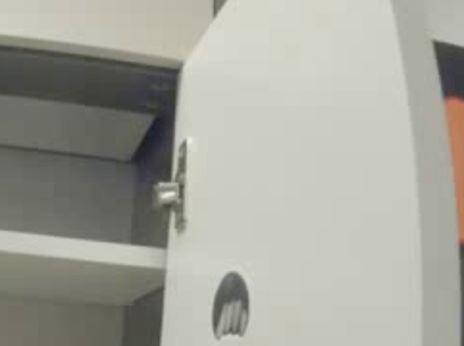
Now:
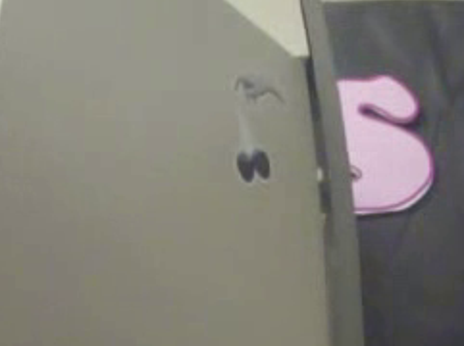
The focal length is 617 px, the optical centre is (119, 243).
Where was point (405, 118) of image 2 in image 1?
hidden
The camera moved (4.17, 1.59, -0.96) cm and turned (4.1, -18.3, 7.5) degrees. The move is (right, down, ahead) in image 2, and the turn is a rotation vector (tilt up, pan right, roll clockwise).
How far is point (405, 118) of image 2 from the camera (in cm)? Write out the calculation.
Match in image 1: hidden, so can't triangulate
Estimated depth ≈ 70.0 cm
